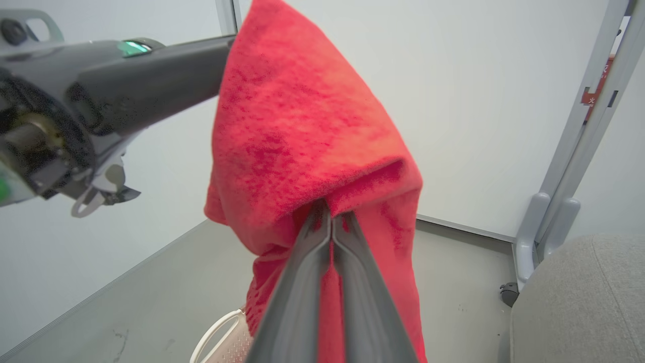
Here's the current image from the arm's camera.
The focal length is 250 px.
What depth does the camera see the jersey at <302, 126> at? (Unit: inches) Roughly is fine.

4 inches

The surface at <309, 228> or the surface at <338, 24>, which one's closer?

the surface at <309, 228>

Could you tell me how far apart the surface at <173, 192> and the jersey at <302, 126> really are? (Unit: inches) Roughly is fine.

30 inches

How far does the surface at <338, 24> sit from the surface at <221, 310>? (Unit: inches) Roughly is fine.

33 inches

